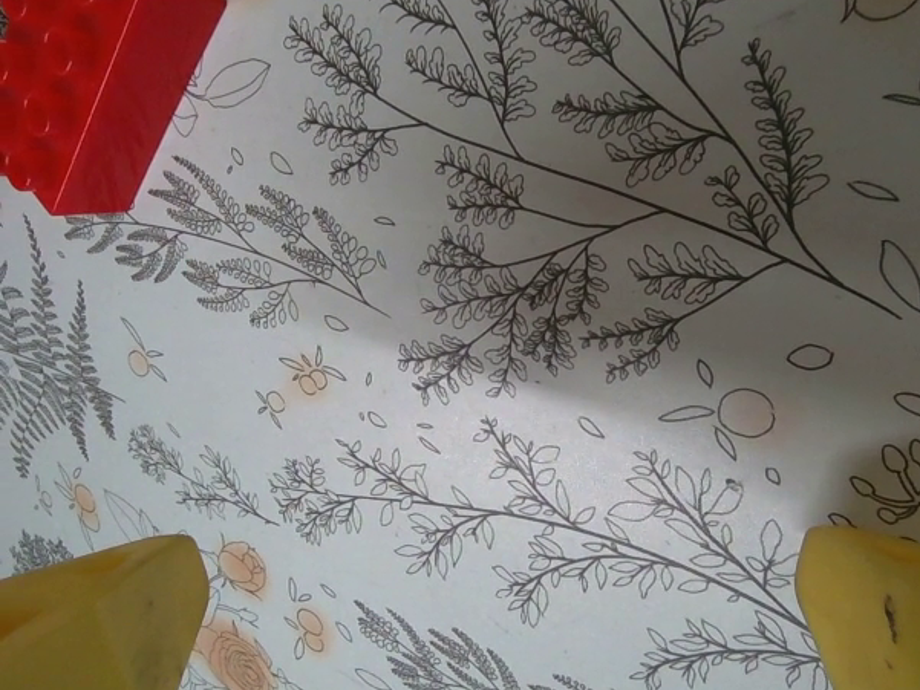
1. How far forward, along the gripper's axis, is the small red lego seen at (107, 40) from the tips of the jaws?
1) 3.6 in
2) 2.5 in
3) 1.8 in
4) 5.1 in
2
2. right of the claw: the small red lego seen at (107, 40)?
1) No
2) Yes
1
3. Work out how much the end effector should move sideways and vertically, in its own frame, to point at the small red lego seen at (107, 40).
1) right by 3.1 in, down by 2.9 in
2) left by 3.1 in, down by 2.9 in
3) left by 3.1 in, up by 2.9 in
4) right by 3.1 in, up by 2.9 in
3
